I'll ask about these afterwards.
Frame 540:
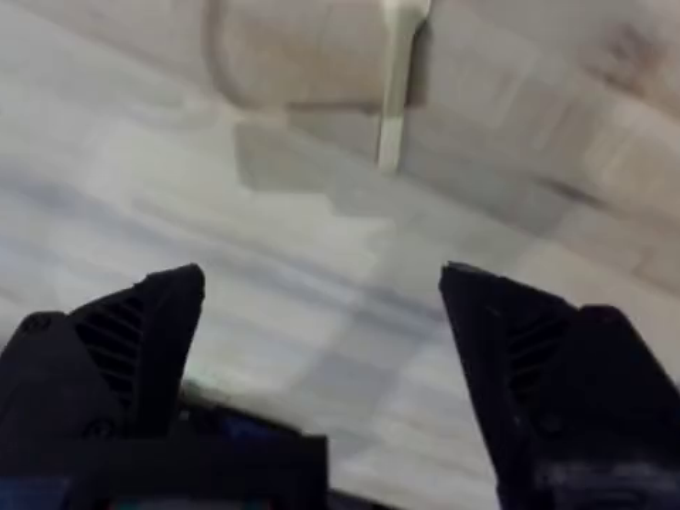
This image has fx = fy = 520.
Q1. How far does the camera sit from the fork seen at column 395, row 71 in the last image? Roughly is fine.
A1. 11 inches

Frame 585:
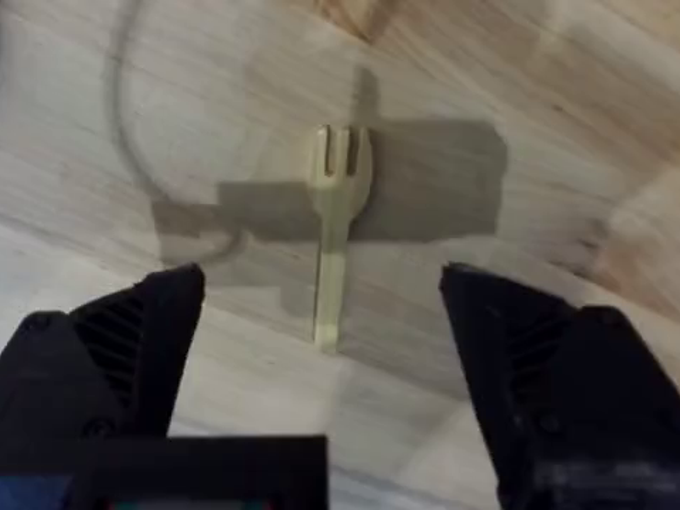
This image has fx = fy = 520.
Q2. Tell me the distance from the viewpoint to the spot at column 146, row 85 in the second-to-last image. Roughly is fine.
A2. 11 inches

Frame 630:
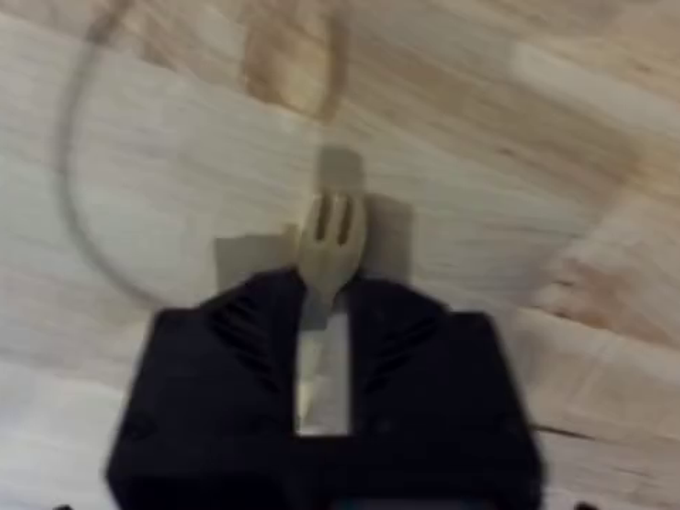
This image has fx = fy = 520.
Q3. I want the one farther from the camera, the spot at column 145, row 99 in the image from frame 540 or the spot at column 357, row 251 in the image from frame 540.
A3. the spot at column 357, row 251 in the image from frame 540

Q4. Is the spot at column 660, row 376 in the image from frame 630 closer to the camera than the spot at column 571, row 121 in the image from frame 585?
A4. nope

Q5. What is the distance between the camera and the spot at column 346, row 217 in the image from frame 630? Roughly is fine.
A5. 8 inches

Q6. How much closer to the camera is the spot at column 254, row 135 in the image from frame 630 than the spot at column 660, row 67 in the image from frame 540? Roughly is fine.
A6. 4 inches

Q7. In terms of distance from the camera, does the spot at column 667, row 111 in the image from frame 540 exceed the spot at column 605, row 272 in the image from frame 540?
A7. nope

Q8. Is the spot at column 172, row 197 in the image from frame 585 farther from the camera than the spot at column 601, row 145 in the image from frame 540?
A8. nope

